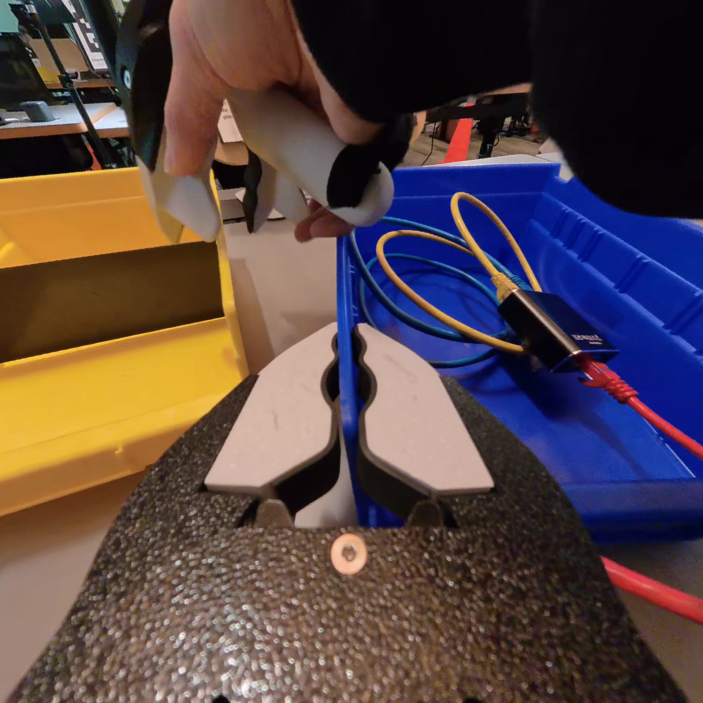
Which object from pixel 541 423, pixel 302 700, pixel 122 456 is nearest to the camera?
pixel 302 700

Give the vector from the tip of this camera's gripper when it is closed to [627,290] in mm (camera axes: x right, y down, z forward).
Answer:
(199, -33, 69)

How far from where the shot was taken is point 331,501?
0.167 meters

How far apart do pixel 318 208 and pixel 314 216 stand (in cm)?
1.3

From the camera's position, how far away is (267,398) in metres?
0.085

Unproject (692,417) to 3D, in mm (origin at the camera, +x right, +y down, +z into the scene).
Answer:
(195, 38, 169)

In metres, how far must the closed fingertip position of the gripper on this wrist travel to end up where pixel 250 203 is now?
0.152

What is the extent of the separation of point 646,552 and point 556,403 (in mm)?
86

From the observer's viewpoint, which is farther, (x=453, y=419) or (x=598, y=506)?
(x=598, y=506)

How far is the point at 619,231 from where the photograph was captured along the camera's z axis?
0.717 feet

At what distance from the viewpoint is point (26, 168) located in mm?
1327

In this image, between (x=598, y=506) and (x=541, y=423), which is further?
(x=541, y=423)

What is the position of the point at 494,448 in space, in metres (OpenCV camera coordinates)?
(0.034, 0.024, 0.071)

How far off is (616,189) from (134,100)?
0.185 meters

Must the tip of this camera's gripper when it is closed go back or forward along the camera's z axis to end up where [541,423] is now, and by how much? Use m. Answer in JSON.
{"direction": "forward", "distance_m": 0.051}

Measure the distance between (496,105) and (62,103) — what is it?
260.2 centimetres

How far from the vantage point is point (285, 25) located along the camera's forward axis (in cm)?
8.9

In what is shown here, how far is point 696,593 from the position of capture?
0.135 metres

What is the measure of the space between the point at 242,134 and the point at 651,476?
283 mm

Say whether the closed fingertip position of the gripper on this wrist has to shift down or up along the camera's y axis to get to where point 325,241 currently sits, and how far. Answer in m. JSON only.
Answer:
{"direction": "up", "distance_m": 0.140}

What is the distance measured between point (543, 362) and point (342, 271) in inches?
5.44

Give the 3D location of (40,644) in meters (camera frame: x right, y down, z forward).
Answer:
(-0.134, 0.126, 0.127)

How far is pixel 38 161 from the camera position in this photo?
1316mm

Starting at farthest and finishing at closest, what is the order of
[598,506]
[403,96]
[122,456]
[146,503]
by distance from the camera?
[122,456] > [598,506] > [403,96] > [146,503]

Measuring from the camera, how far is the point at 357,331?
0.118 meters

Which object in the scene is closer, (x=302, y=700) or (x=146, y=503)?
(x=302, y=700)

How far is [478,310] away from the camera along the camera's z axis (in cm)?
27.8
